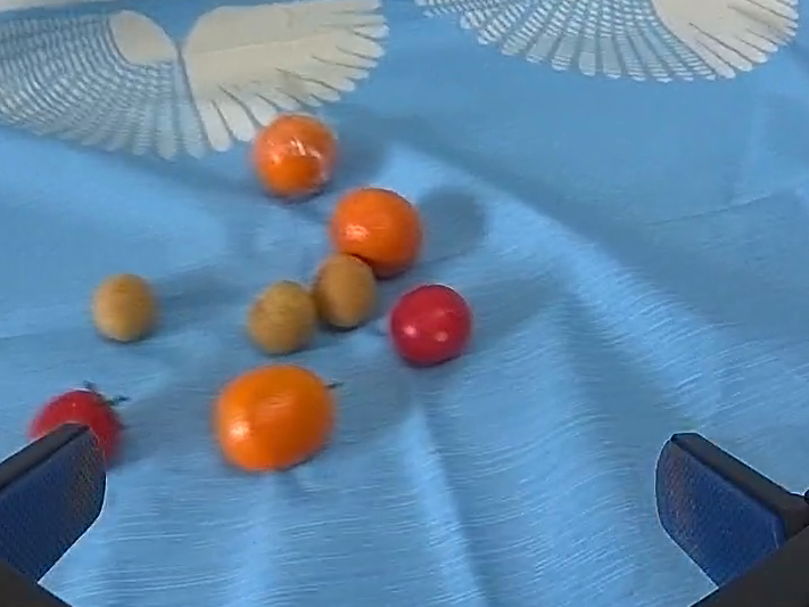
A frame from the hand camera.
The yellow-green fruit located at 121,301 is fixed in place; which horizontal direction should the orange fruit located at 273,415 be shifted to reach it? left
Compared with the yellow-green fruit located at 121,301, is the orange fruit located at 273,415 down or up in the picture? down
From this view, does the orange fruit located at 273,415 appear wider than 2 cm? yes
